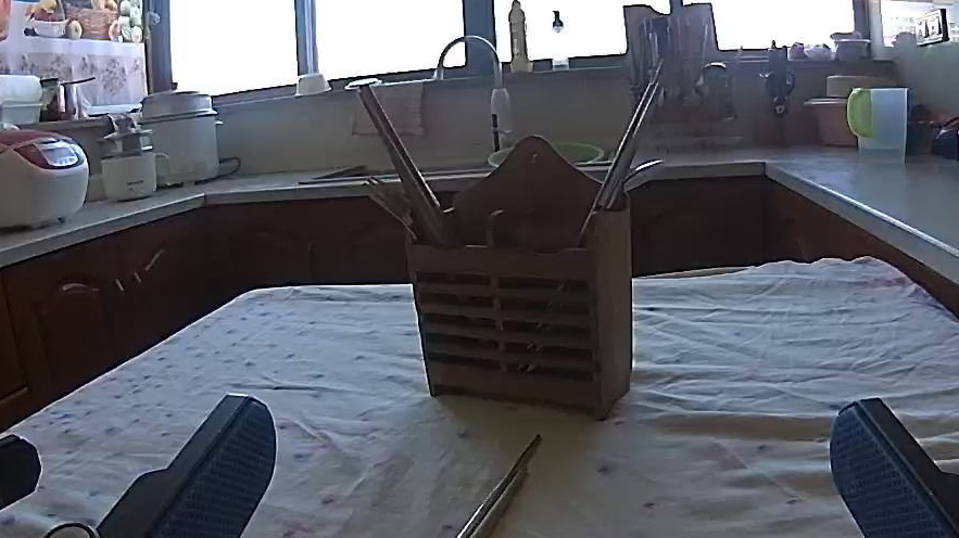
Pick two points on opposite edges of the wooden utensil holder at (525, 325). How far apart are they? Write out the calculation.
Real span ≈ 15.5 cm
Opposite edges: (421, 343), (630, 309)
Apparent span = √((630 - 421)² + (343 - 309)²) = 212 px
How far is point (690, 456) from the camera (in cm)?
36.7
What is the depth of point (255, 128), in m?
2.17
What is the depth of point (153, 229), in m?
1.41
